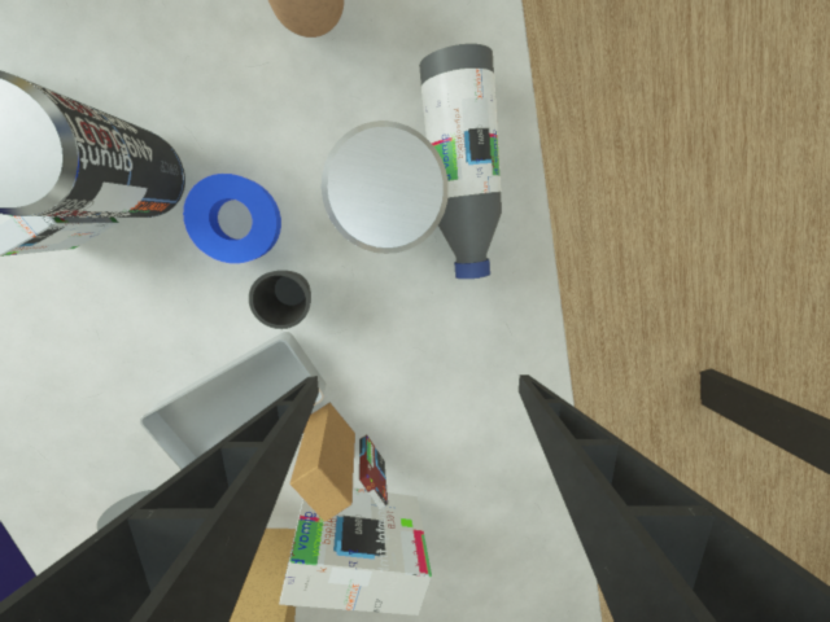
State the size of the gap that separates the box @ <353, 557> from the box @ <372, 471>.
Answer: 0.03 m
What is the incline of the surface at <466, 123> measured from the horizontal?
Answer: 7 deg
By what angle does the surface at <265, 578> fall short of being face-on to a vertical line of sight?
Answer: 90 deg
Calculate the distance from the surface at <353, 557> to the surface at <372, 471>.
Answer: 0.07 m
